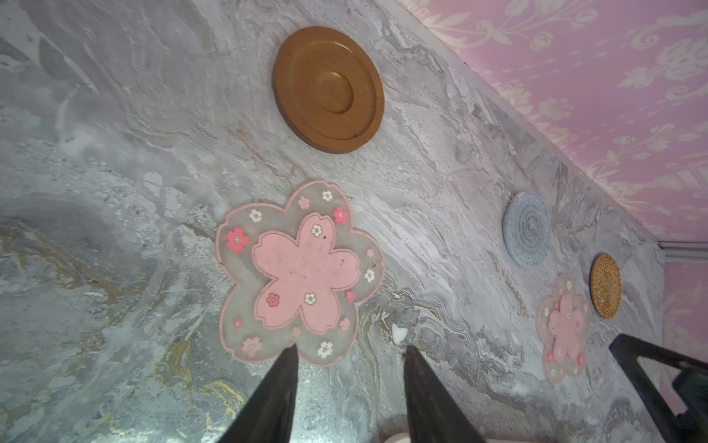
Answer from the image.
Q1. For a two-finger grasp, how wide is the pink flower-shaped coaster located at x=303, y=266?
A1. 142 mm

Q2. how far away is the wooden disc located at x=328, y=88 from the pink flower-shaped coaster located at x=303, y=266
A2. 157 mm

